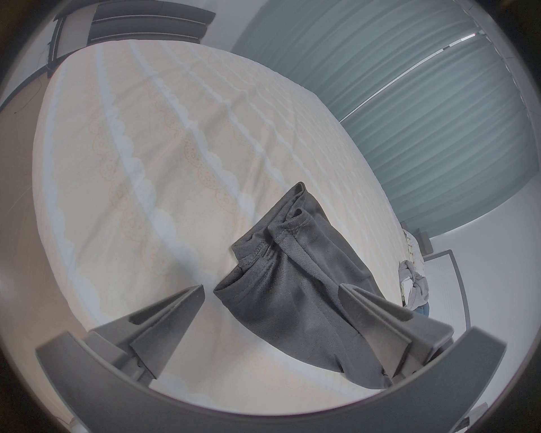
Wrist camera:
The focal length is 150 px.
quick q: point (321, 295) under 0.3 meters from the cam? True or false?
True
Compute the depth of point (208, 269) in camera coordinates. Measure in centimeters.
10.2 centimeters
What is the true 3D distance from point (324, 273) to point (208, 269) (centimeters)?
12.7 centimeters
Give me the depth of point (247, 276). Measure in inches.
4.5 inches
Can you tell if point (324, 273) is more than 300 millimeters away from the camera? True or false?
False
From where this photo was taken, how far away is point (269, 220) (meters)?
0.154 meters
